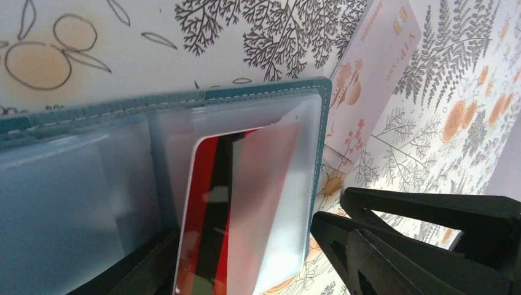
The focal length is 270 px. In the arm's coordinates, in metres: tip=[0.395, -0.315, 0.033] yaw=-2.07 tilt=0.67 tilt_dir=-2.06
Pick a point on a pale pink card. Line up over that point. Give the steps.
Pale pink card: at (370, 70)
Where the gripper would land: (248, 225)
Error right in the image ≈ 0.084 m
Error up in the image ≈ 0.048 m
Image right, in the arm's axes = (cos(yaw), sin(yaw)) = (cos(-2.07), sin(-2.07)) = (-0.479, -0.878)
Image up, in the arm's axes = (-sin(yaw), cos(yaw)) = (0.878, -0.479)
Move = error right × image right + error up × image up = 0.084 × (-0.479, -0.878) + 0.048 × (0.878, -0.479) = (0.002, -0.097) m
Target = tip + move = (0.395, -0.315) + (0.002, -0.097) = (0.397, -0.412) m
Distance to move = √(0.002² + (-0.097)²) = 0.097 m
Lined up before the move (within 0.02 m)? 0.097 ≥ 0.02, so no
